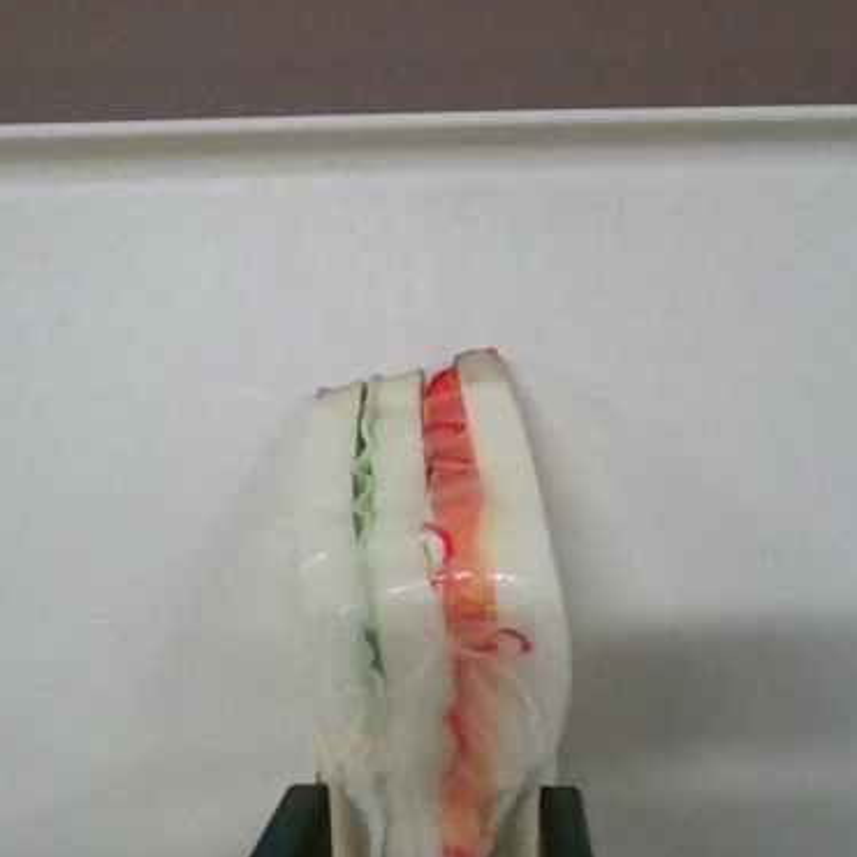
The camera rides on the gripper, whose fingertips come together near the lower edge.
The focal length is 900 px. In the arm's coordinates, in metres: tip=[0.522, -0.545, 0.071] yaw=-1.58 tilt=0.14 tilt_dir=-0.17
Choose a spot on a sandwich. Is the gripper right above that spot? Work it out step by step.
Sandwich: at (431, 603)
Where the gripper would land: (437, 830)
Gap right in the picture ~ 0.000 m
Gap up in the picture ~ 0.042 m
Picture right, in the arm's axes = (cos(yaw), sin(yaw)) = (cos(-1.58), sin(-1.58)) = (-0.009, -1.000)
Picture up, in the arm's axes = (-sin(yaw), cos(yaw)) = (1.000, -0.009)
Move = gap right * picture right + gap up * picture up = 0.000 * (-0.009, -1.000) + 0.042 * (1.000, -0.009) = (0.042, 0.000) m
Goal = tip + move = (0.522, -0.545) + (0.042, 0.000) = (0.564, -0.545) m
Length of the move = sqrt(0.042**2 + 0.000**2) = 0.042 m
Lined up (within 0.02 m)? 0.042 >= 0.02, so no
